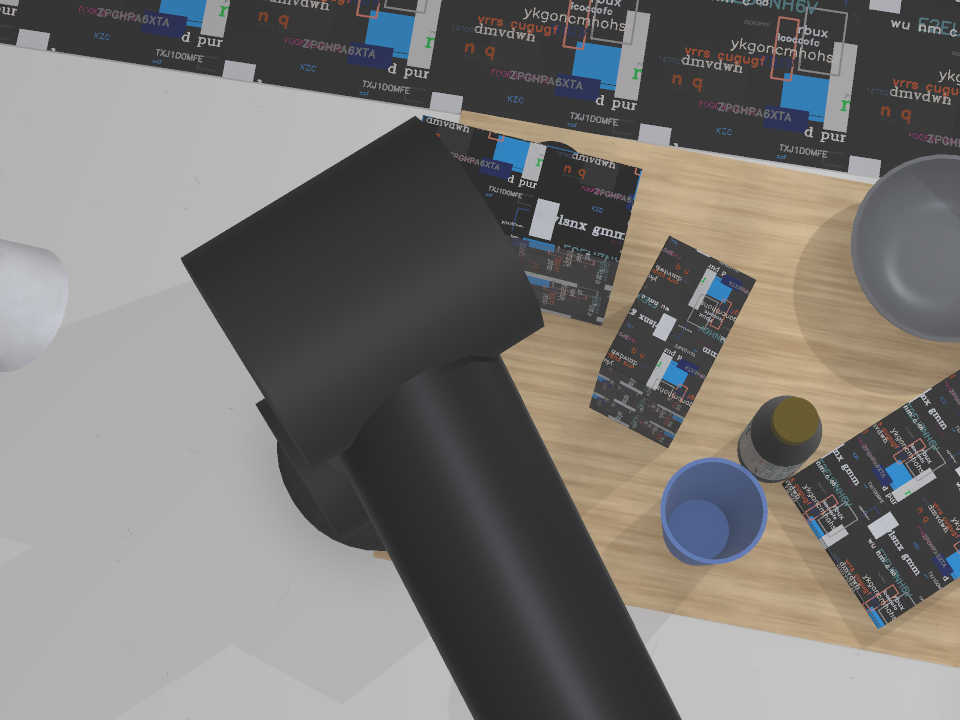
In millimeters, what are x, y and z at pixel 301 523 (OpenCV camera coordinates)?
(-126, 116, 1525)

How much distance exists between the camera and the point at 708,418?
1.540m

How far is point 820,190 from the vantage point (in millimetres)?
1574

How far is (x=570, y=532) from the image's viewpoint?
936 millimetres

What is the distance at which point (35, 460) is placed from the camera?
1533 millimetres

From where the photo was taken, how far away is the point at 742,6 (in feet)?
8.100

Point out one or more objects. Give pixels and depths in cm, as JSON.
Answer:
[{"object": "cup", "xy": [712, 512], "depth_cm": 152.2}]

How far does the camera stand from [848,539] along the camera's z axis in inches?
59.40

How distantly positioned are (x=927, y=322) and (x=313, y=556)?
468 mm

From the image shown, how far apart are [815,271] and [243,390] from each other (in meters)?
0.422

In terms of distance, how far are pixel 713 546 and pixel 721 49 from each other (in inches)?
41.91

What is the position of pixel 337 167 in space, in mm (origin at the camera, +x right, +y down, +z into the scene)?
(-61, -82, 917)

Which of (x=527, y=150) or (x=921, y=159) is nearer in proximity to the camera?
(x=527, y=150)

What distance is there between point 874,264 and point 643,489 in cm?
23.4

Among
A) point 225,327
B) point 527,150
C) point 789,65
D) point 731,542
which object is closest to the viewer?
point 225,327

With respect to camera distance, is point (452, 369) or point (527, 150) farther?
point (527, 150)

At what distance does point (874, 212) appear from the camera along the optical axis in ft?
5.086

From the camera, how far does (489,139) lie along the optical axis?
1385mm
